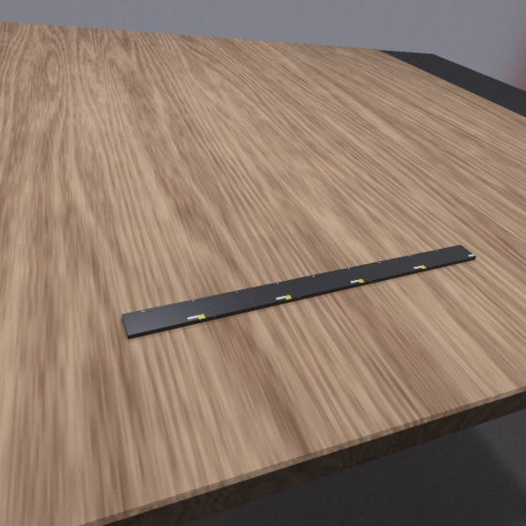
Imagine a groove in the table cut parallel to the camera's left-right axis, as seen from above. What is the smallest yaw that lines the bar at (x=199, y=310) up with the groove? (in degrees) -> 25
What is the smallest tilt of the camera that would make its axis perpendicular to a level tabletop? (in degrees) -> 53
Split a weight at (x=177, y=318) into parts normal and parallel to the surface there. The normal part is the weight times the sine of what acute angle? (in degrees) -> 89
